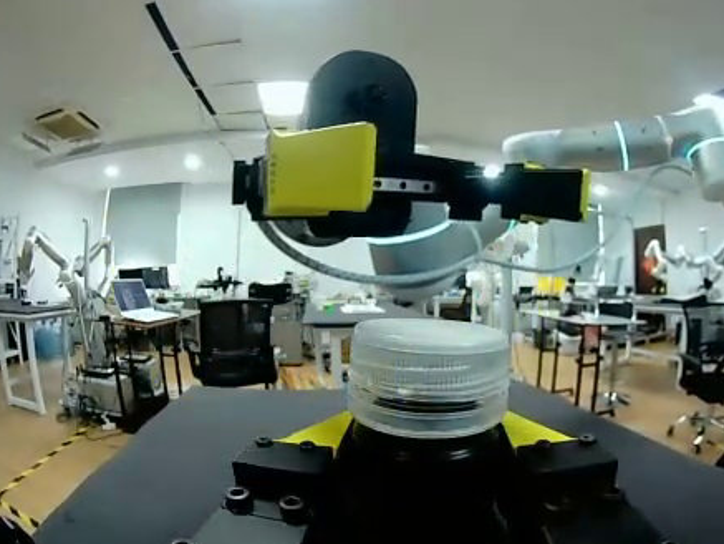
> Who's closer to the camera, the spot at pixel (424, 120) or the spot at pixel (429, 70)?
spot at pixel (429, 70)
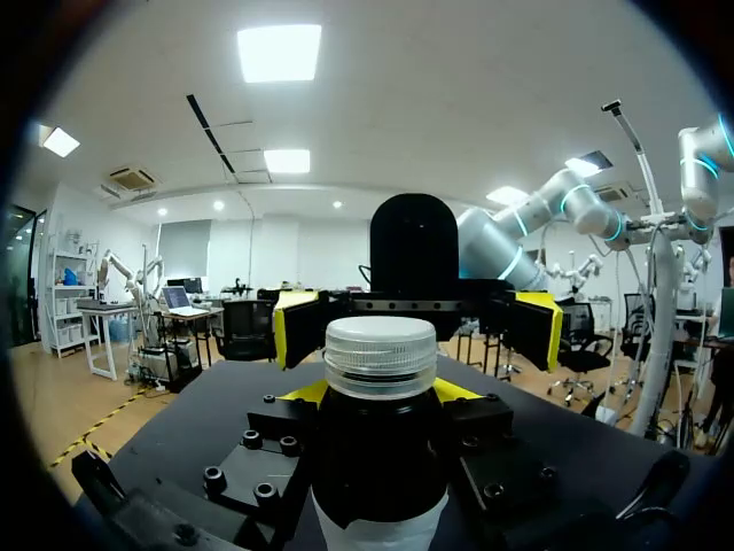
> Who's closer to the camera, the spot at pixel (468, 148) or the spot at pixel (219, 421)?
spot at pixel (219, 421)
